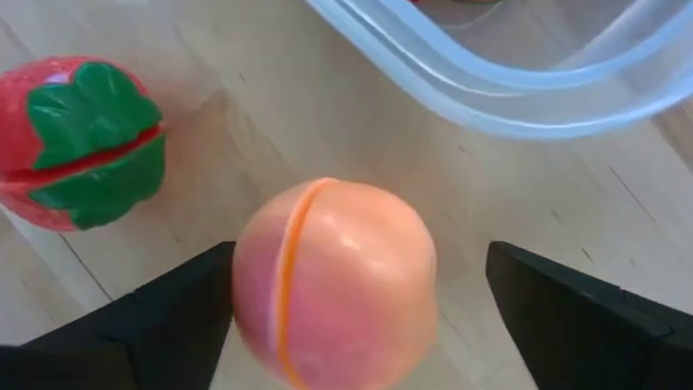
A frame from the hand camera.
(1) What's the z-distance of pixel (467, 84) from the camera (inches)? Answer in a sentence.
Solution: In this image, the depth of pixel (467, 84) is roughly 5 in.
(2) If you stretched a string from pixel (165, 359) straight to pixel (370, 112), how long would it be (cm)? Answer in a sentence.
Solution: The vector from pixel (165, 359) to pixel (370, 112) has a length of 8 cm.
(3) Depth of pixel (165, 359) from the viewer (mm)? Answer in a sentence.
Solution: Seen from the camera, pixel (165, 359) lies at a depth of 67 mm.
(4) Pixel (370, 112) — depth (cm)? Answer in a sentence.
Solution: Pixel (370, 112) is at a depth of 12 cm.
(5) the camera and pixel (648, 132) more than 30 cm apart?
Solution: no
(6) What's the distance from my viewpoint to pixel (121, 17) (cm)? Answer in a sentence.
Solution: The distance between the lens and pixel (121, 17) is 12 cm.
